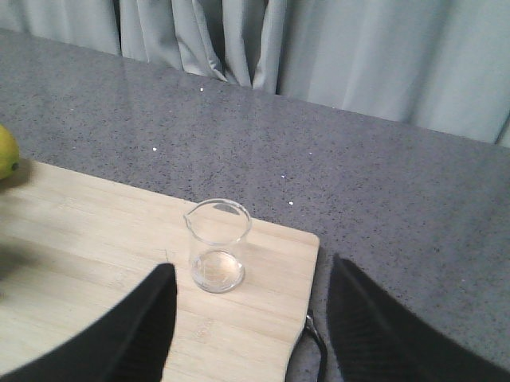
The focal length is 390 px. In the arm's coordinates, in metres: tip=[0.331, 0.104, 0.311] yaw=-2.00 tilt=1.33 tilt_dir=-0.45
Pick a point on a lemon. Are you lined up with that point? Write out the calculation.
Lemon: pixel (9, 150)
Spot straight below the gripper: below the picture
Gap right in the picture ≈ -0.219 m
Gap up in the picture ≈ 0.243 m
Picture right, in the arm's axes = (cos(yaw), sin(yaw)) = (cos(-2.00), sin(-2.00)) = (-0.416, -0.909)
Picture up, in the arm's axes = (-sin(yaw), cos(yaw)) = (0.909, -0.416)
Move = gap right × picture right + gap up × picture up = -0.219 × (-0.416, -0.909) + 0.243 × (0.909, -0.416) = (0.312, 0.098) m
Goal = tip + move = (0.331, 0.104) + (0.312, 0.098) = (0.643, 0.202) m
Distance to move = √(0.312² + 0.098²) = 0.327 m
Lined up (within 0.02 m)? 0.327 ≥ 0.02, so no
